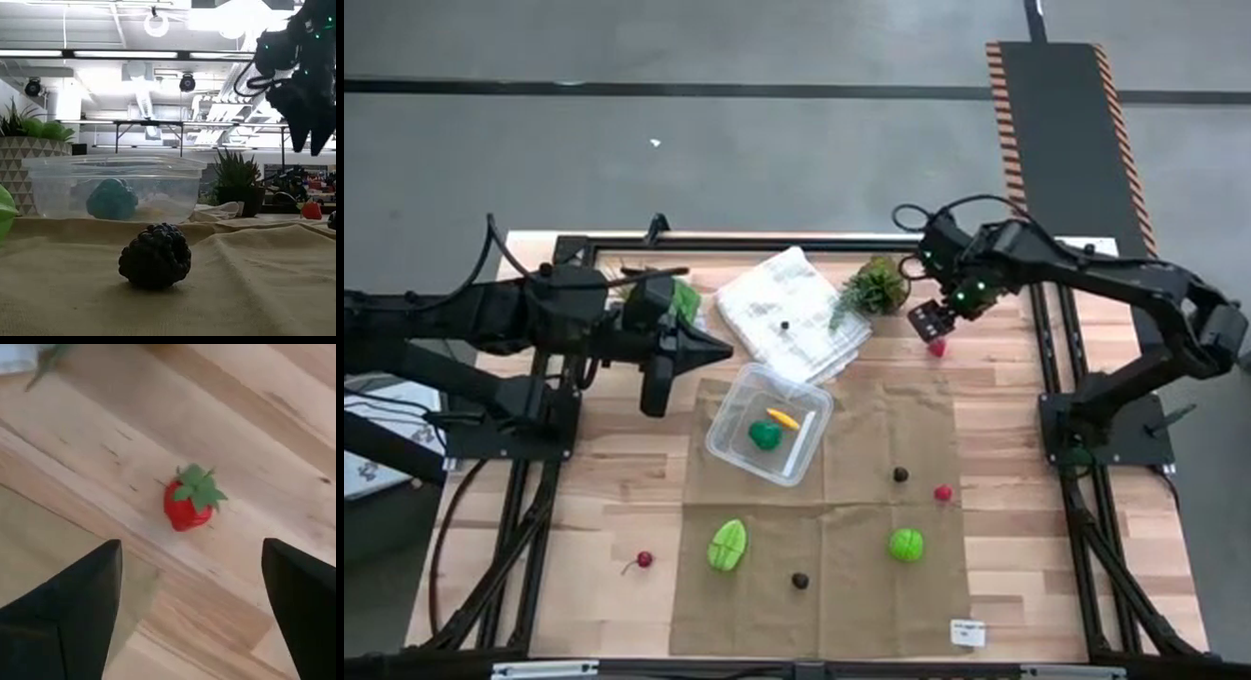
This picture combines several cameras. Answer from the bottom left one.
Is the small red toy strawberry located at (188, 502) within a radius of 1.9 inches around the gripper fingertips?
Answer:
Nope.
